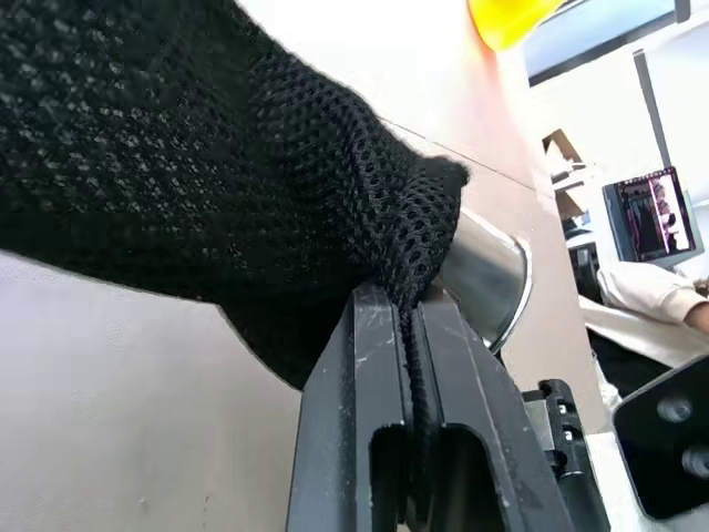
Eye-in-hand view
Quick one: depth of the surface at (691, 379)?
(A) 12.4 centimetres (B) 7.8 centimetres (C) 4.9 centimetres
(A)
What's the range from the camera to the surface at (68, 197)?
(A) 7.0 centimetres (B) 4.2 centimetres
(A)
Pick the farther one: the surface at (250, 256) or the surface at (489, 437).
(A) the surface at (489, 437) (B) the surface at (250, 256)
(B)
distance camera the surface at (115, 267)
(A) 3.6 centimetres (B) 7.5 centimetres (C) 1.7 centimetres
(B)
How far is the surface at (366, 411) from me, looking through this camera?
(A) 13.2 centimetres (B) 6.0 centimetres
(B)
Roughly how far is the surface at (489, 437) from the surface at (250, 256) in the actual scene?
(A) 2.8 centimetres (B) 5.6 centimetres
(B)
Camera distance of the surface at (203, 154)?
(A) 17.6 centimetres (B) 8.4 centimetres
(B)
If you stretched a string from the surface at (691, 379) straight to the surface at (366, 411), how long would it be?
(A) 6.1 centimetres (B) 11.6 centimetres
(B)
